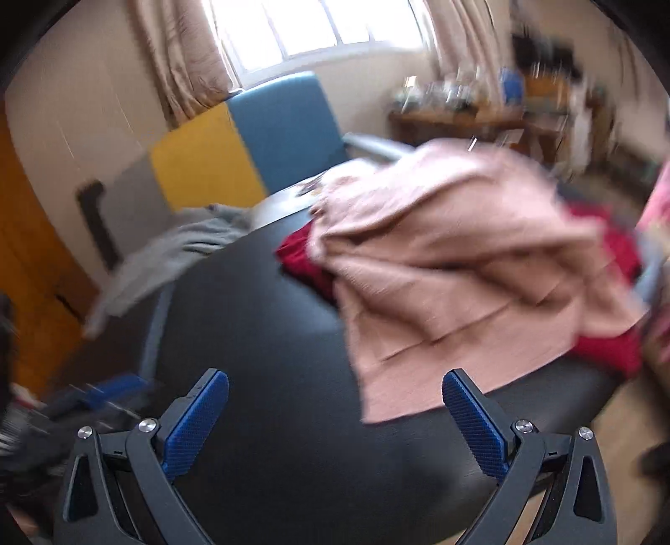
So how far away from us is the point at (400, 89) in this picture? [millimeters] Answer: 1109 millimeters
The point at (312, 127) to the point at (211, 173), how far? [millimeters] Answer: 469 millimeters
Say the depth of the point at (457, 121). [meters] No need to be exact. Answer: 0.86 meters
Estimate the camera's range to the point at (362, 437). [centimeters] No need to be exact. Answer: 23 centimeters
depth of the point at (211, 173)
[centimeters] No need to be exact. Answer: 91 centimeters
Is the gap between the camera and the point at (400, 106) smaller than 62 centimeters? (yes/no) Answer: no
